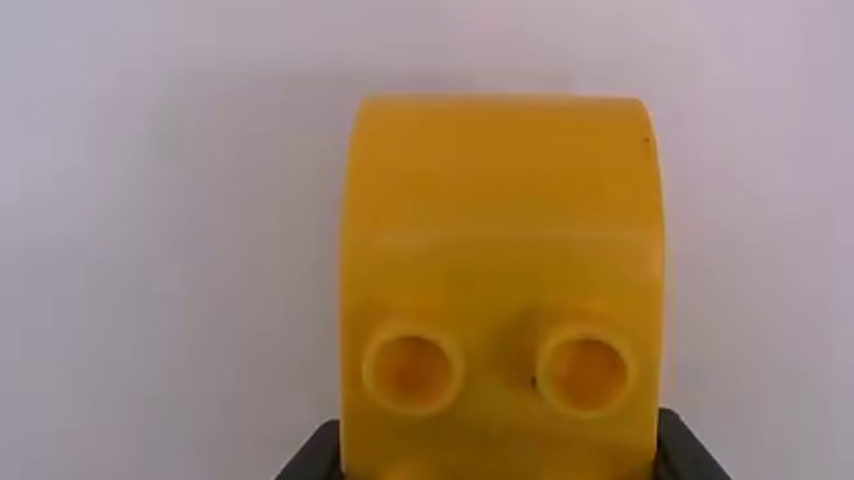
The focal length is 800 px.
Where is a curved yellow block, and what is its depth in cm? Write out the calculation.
Location: (501, 224)
Endpoints: (342, 359), (659, 359)
Size in the image = 659 - 342 = 317 px
Actual size: about 3.1 cm
Distance from the camera = focal length * actual size / size in the image = 800 * 3.1 / 317 = 7.8 cm
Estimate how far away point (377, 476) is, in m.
0.079
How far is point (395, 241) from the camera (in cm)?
7.7
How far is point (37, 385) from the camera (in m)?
0.123
